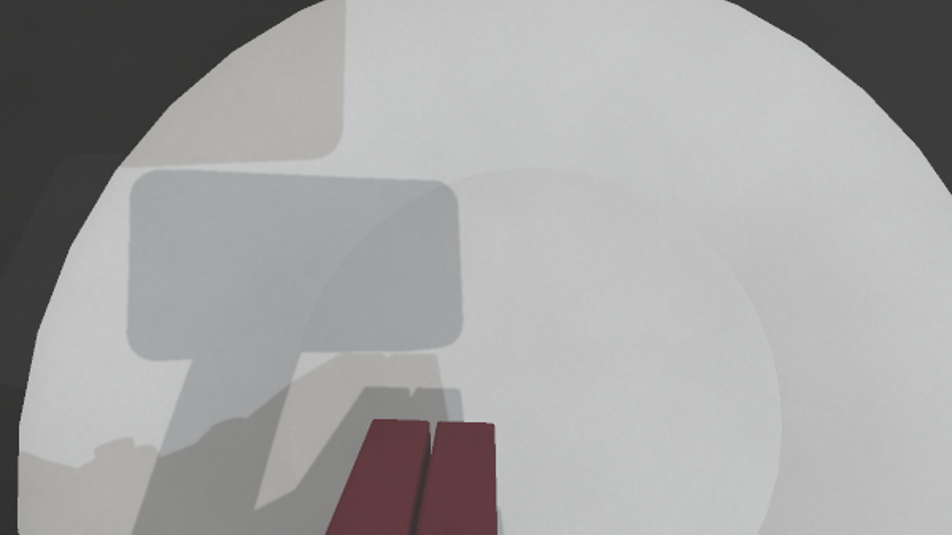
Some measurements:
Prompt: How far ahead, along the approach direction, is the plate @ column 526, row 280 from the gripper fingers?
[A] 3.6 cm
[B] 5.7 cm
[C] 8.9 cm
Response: [A] 3.6 cm

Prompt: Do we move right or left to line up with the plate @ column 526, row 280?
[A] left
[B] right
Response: [B] right

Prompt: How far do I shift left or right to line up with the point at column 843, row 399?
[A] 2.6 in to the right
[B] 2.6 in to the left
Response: [A] 2.6 in to the right

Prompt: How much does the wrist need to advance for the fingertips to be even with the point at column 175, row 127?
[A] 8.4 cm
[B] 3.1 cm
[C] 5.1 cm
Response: [B] 3.1 cm

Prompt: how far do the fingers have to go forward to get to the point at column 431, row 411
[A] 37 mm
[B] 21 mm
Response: [B] 21 mm

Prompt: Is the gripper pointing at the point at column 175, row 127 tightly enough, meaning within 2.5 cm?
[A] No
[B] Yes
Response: [A] No

